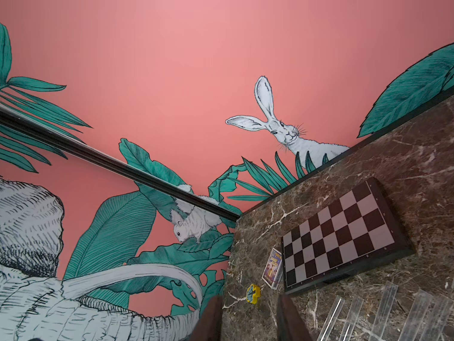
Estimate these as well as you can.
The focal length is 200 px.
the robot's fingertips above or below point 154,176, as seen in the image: below
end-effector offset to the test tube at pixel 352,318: 182 mm right, then 267 mm down, then 160 mm forward
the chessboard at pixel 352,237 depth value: 385 mm
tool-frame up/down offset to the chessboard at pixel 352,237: 168 mm down
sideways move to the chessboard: 196 mm right
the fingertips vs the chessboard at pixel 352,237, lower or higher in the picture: lower
